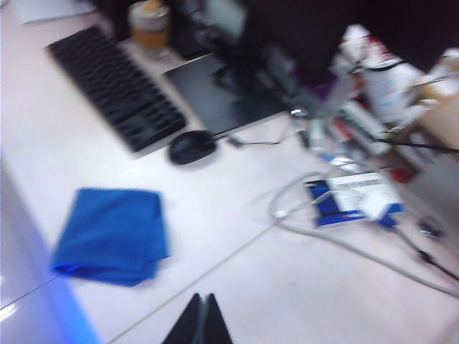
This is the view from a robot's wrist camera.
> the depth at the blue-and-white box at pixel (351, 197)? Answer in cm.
Around 65.7 centimetres.
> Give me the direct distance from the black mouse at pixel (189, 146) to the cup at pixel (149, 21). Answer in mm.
Around 314 millimetres.
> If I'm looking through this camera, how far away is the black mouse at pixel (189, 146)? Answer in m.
Around 0.654 metres.
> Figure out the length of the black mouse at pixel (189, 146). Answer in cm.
Around 10.4 centimetres.
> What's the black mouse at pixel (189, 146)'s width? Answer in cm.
Around 6.2 centimetres.
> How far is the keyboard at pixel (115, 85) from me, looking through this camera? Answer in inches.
Around 27.9 inches.
